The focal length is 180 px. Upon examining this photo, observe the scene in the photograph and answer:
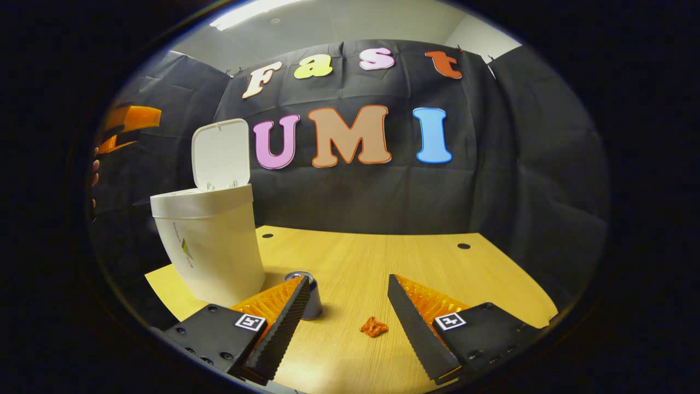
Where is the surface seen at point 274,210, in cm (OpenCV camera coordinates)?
(-37.3, -2.3, 89.7)

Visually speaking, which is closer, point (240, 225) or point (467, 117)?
point (240, 225)

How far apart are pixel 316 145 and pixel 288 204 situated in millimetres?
355

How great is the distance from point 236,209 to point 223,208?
0.133ft

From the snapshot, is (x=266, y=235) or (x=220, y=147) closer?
(x=220, y=147)

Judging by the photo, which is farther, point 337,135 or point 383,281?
point 337,135

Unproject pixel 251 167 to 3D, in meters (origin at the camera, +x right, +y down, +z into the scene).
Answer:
(-0.506, -0.289, 0.854)

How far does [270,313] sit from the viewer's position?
0.281ft

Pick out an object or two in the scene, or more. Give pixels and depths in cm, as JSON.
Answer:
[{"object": "bin", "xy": [210, 246], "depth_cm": 25.2}, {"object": "wooden table", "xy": [383, 262], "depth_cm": 53.2}, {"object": "pop can", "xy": [314, 305], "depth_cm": 29.2}, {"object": "small crumpled orange paper", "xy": [374, 327], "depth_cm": 26.6}]

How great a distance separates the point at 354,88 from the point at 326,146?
14.97 inches

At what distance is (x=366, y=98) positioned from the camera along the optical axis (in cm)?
67.5

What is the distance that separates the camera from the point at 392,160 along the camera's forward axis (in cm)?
72.7

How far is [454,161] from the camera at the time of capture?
2.184 ft

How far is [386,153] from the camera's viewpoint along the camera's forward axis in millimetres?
724

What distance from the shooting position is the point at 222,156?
1.178ft

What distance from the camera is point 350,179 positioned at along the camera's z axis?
78.4 centimetres

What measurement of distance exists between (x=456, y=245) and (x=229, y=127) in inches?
34.25

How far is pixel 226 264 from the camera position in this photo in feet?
0.926
